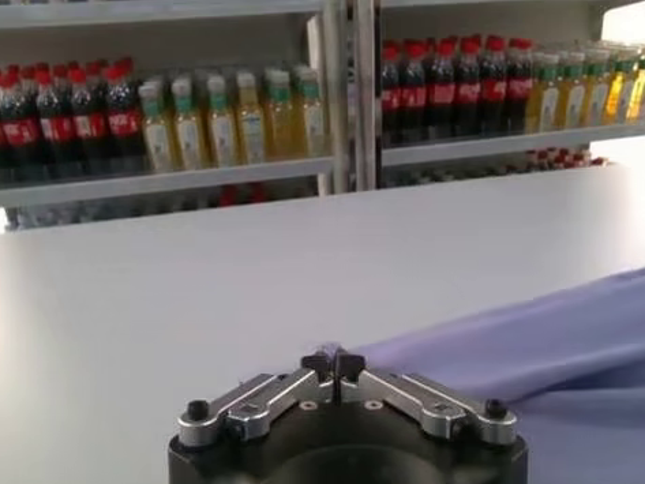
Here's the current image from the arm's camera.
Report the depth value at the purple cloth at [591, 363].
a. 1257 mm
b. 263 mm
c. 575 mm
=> b
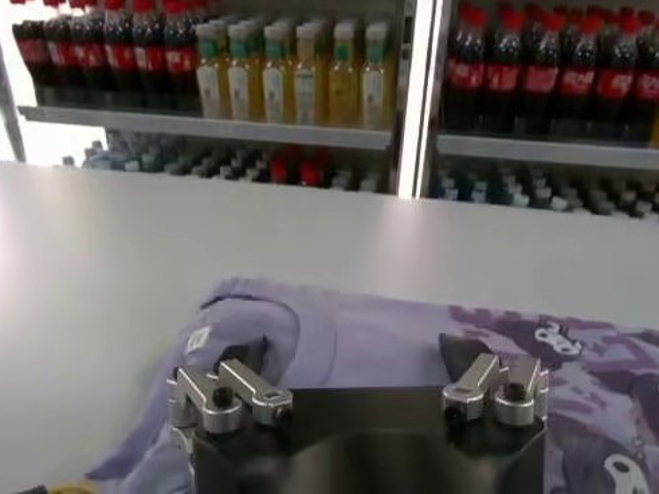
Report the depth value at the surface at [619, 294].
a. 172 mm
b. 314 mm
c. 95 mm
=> b
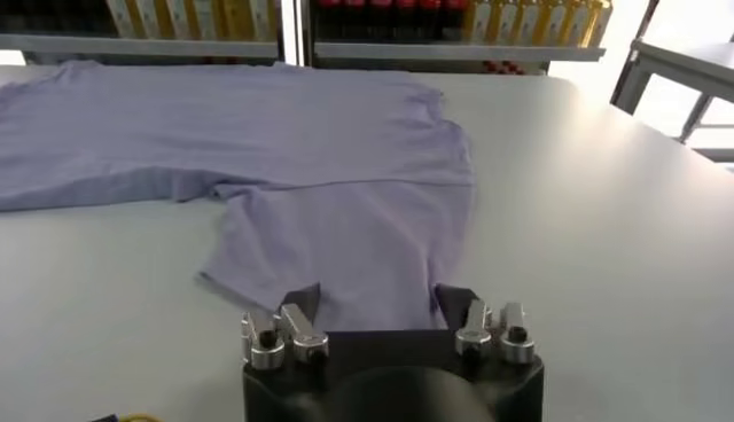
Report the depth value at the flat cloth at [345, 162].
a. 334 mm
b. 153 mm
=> a
